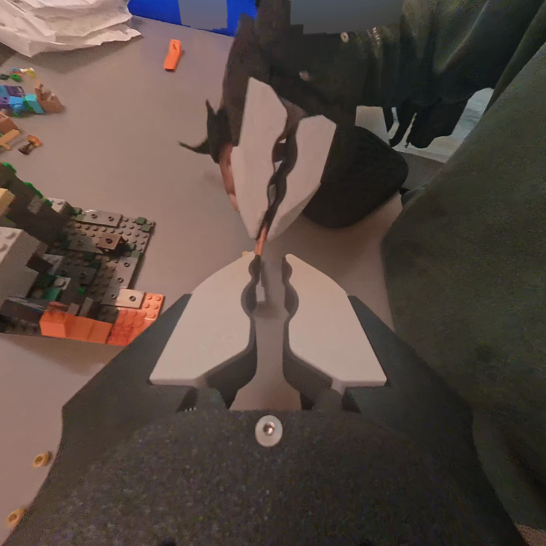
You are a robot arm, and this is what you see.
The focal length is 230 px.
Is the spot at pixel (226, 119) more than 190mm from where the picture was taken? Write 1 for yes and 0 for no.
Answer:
0
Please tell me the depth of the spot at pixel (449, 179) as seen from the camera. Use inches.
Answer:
Estimated at 8.0in.
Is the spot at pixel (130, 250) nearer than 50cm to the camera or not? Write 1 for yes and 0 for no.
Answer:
1
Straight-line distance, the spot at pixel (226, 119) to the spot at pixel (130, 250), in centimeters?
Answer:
Around 15.9cm, point to point.
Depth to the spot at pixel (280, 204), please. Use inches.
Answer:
Looks like 5.8in.
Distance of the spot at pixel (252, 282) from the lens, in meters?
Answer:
Roughly 0.101m from the viewpoint.
